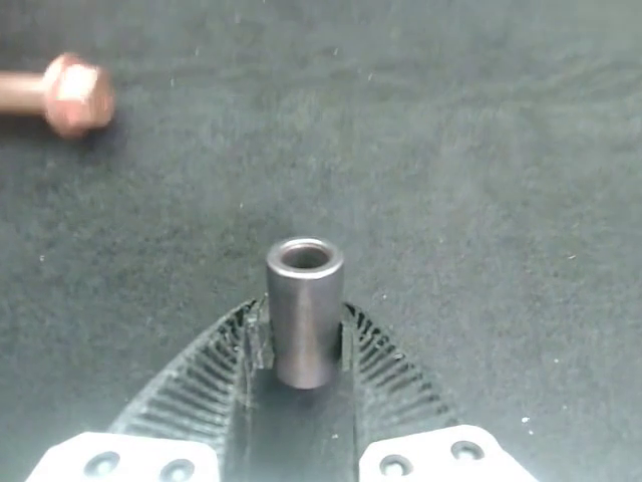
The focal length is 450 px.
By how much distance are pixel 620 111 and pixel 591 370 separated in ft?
0.280

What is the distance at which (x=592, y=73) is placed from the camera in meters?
0.154

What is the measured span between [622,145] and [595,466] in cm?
10.2

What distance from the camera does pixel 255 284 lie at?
0.137 metres

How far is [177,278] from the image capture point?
0.136 m

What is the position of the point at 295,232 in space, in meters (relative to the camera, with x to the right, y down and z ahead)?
(-0.007, -0.001, 0.140)

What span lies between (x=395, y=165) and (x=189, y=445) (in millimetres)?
101

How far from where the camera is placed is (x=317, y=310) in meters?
0.110

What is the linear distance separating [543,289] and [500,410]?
0.128ft

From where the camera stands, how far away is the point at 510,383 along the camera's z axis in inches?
5.42

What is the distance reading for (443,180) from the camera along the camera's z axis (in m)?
0.145

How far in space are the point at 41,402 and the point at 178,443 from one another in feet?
0.260

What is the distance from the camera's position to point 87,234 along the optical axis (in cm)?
13.6

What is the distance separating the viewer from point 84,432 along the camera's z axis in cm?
13.0

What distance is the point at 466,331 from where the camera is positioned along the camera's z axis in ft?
0.455

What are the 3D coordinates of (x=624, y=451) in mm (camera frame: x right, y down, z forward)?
(94, 66, 137)

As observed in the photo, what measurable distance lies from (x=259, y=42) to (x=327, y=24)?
0.023 m

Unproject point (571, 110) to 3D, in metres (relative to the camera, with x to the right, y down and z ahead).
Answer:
(0.084, -0.041, 0.151)
